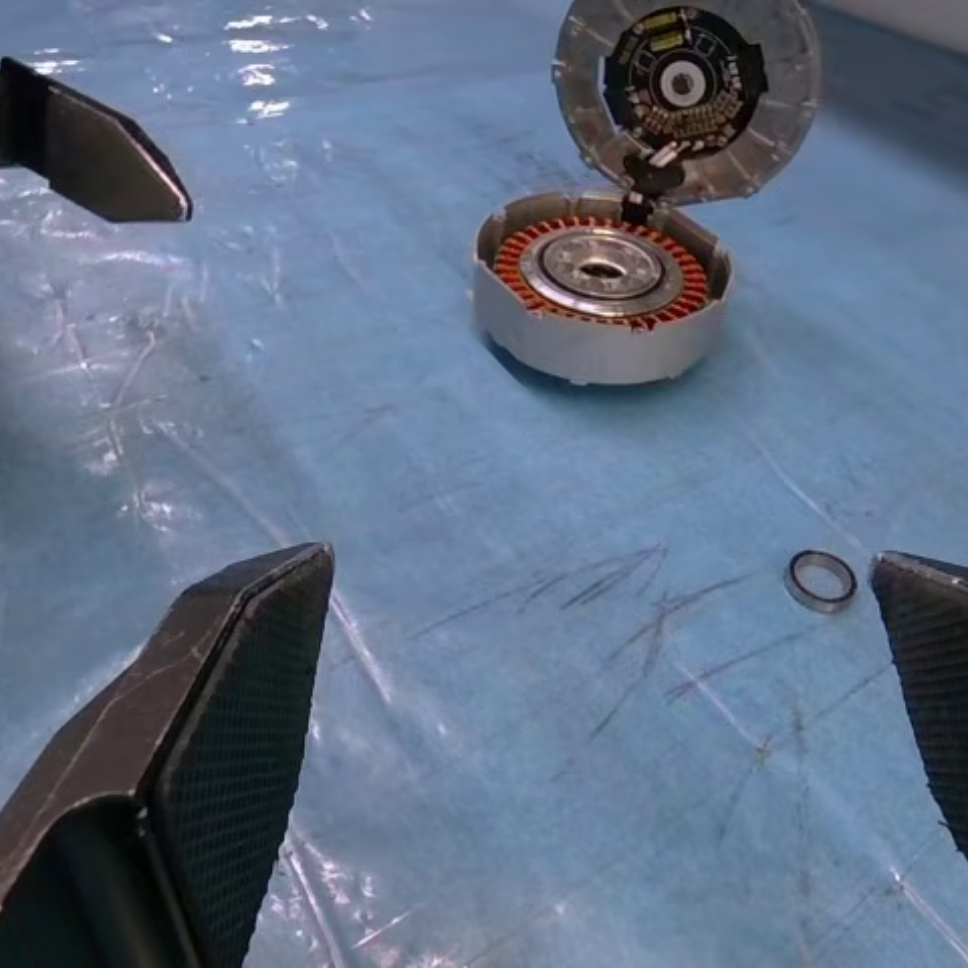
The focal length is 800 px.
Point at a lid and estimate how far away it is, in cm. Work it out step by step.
Pixel: (684, 99)
Endpoints: (559, 102), (817, 102)
Apparent size = 817 - 559 = 258 px
Actual size ≈ 9.2 cm
Distance = focal length × actual size / apparent size = 800 × 9.2 / 258 = 28.5 cm
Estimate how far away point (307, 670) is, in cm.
9.4
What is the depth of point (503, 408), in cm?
27.8
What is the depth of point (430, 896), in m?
0.167
